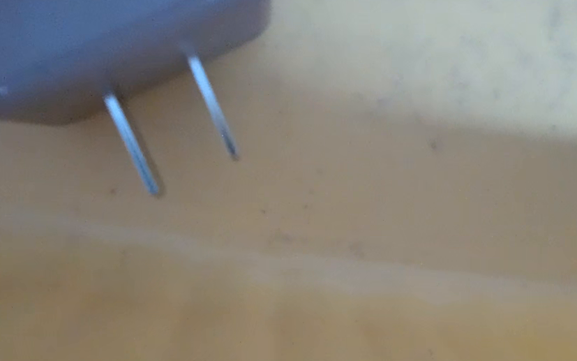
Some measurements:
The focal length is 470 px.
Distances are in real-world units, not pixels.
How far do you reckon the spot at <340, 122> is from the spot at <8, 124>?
5.7 centimeters
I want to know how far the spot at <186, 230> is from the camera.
8.7 centimeters
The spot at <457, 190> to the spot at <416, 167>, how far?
0.9 centimeters
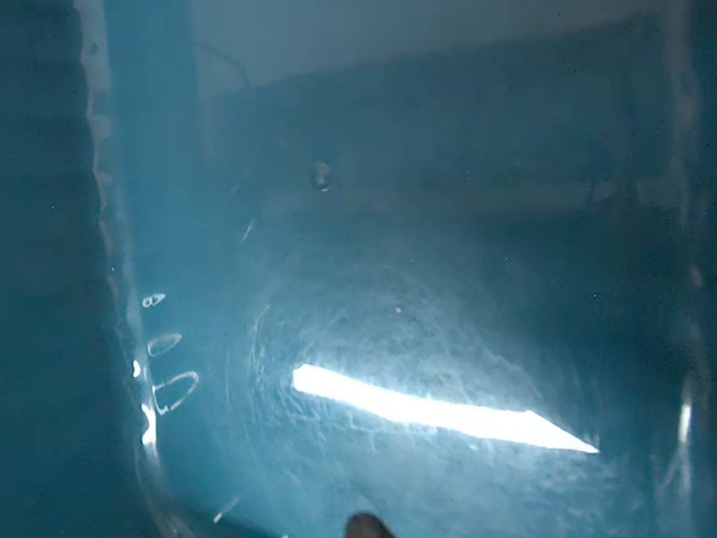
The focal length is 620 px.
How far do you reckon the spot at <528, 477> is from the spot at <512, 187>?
5.8 centimeters
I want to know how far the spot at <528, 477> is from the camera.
15.1 centimeters
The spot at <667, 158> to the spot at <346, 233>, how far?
6.1 centimeters
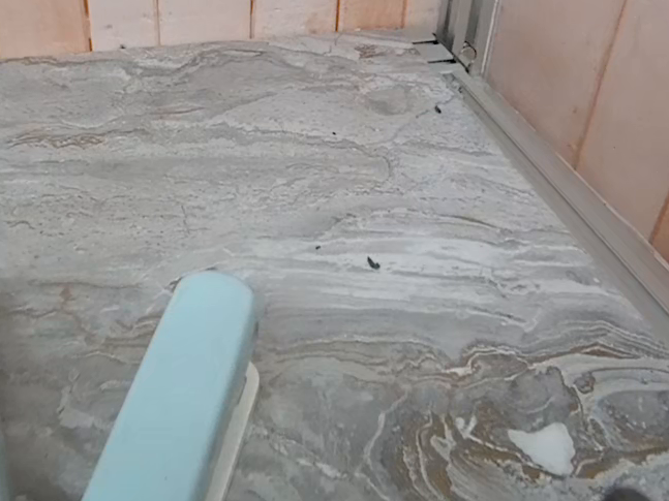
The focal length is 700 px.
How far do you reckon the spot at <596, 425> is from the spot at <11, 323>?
22.3 centimeters
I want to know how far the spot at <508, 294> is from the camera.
31.2 centimeters
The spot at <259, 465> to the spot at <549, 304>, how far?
14.2 centimeters
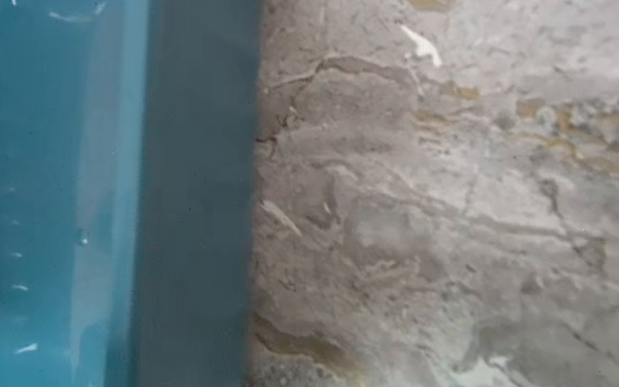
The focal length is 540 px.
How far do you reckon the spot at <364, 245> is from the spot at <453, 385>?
3.5 centimeters
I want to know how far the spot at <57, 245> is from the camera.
18.5 centimeters
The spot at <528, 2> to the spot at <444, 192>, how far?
4.3 centimeters
